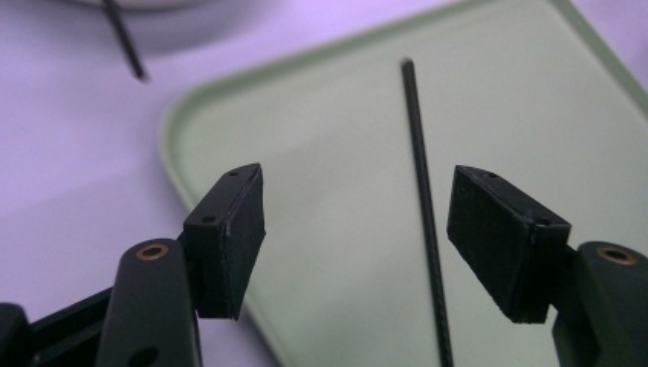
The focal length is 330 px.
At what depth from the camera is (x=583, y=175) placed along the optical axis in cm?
23.9

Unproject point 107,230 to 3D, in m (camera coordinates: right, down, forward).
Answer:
(-0.087, 0.019, 0.133)

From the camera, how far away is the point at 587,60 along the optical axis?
0.977ft

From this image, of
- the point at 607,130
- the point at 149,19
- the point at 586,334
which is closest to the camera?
the point at 586,334

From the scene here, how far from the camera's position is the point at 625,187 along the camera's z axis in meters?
0.252

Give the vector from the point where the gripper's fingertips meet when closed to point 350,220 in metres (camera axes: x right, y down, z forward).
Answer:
(0.003, 0.012, 0.050)

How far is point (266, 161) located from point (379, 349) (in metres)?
0.099

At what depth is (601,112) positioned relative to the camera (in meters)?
0.276

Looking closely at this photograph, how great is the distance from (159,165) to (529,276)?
144mm

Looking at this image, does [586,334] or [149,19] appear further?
[149,19]

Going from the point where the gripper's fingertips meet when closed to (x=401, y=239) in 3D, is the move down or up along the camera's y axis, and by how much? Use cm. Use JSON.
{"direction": "down", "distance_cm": 2.2}

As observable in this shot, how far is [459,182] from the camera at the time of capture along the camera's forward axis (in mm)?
98

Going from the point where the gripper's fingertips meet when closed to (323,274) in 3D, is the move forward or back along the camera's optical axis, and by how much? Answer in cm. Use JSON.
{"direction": "forward", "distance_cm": 3.6}

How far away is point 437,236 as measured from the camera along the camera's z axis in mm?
177

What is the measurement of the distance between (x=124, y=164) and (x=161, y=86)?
0.043 meters

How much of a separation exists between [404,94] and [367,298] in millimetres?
126

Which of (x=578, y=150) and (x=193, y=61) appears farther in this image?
(x=578, y=150)

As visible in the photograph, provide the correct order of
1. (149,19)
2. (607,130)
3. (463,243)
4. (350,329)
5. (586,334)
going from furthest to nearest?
(607,130)
(149,19)
(350,329)
(463,243)
(586,334)

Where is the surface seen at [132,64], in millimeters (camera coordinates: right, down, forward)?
(-87, -54, 150)

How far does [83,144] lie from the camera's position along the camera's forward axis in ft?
0.464

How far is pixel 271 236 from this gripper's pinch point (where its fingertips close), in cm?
5.1

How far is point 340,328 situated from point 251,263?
0.073 m

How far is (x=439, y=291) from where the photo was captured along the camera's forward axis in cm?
16.4

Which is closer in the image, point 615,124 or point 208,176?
point 208,176

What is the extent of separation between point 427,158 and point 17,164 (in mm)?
194

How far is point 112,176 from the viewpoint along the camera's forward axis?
0.141m

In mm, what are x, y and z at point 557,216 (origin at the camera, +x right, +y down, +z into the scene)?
(51, 7, 72)
